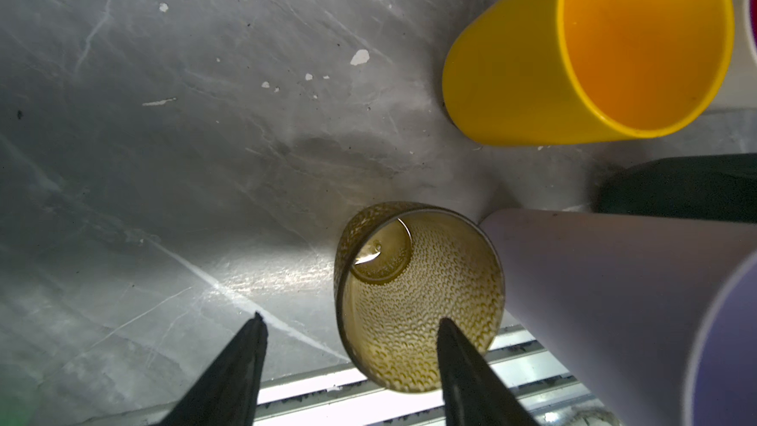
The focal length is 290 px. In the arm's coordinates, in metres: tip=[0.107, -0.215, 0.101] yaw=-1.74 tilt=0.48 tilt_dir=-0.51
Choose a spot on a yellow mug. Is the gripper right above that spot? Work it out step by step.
Yellow mug: at (647, 13)
Spot straight below the gripper: (323, 253)
Error right in the image ≈ 0.140 m
Error up in the image ≈ 0.117 m
Image right, in the arm's axes = (cos(yaw), sin(yaw)) = (cos(-1.74), sin(-1.74)) = (-0.168, -0.986)
Image up, in the arm's axes = (-sin(yaw), cos(yaw)) = (0.986, -0.168)
Move = error right · image right + error up · image up = 0.140 · (-0.168, -0.986) + 0.117 · (0.986, -0.168) = (0.092, -0.158) m
New position = tip + move = (0.107, -0.215) + (0.092, -0.158) = (0.199, -0.373) m
Length of the move = √(0.092² + (-0.158)²) = 0.183 m
Lined up (within 0.02 m)? 0.183 ≥ 0.02, so no
